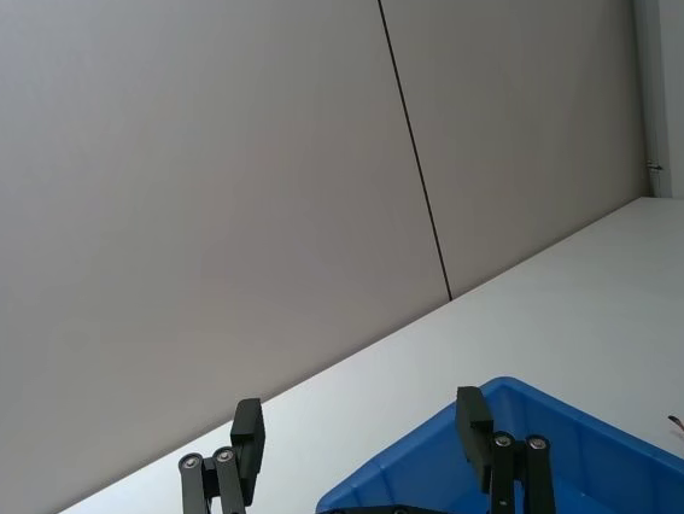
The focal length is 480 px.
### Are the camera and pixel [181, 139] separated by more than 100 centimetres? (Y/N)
N

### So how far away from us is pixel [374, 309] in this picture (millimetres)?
615 millimetres

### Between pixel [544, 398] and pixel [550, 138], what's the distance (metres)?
0.491 metres

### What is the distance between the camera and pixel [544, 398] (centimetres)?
33.8 centimetres

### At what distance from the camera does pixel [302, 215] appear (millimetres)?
546 millimetres

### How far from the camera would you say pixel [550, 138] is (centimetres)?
70.6 centimetres

